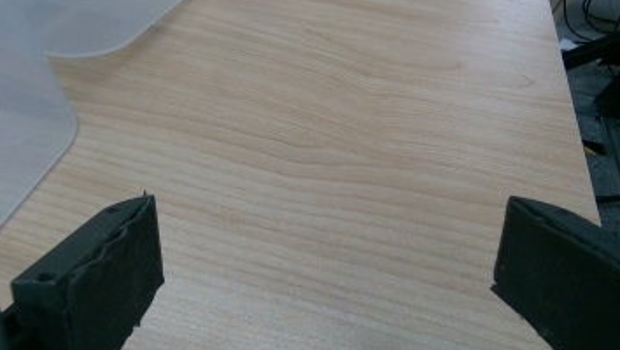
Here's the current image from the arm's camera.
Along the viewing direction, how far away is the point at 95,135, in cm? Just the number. 17.7
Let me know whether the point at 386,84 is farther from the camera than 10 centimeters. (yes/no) yes
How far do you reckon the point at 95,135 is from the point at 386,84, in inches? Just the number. 6.1
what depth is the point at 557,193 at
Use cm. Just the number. 18.1
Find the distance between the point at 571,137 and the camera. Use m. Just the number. 0.206
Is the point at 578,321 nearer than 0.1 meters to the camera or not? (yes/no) yes
